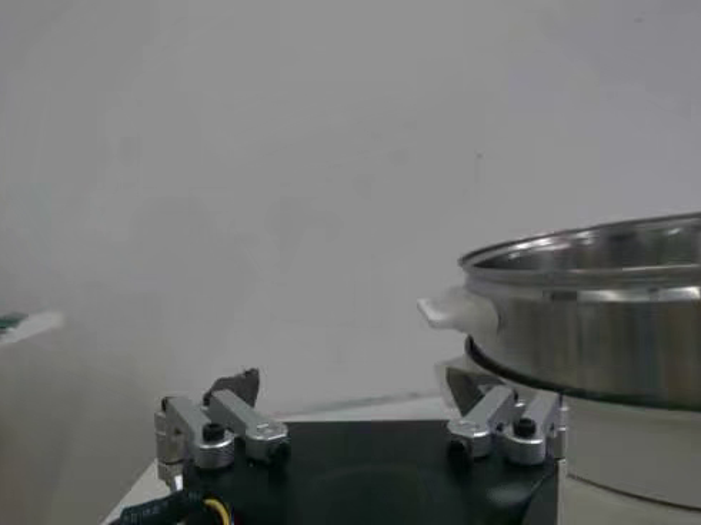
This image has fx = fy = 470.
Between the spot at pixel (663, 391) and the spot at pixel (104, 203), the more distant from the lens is the spot at pixel (104, 203).
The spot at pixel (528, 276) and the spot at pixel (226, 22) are 57.5 cm apart.
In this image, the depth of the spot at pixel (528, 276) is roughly 28.9 cm.
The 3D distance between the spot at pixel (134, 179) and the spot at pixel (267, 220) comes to 20.8 cm.
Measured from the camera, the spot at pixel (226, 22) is 65.4 cm away.
